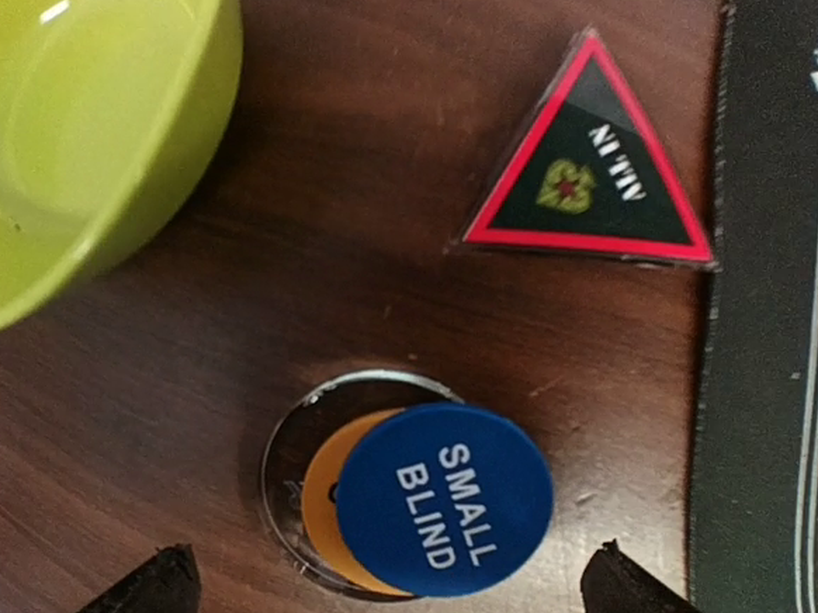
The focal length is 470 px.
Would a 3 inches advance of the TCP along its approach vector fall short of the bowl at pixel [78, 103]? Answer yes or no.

no

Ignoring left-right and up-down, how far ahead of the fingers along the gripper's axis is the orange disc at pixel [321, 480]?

around 1.8 centimeters

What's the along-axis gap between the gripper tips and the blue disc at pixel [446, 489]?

around 1.2 centimeters

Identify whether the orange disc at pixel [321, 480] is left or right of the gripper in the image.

left

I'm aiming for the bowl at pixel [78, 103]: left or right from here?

left

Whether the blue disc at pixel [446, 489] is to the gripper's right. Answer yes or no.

yes

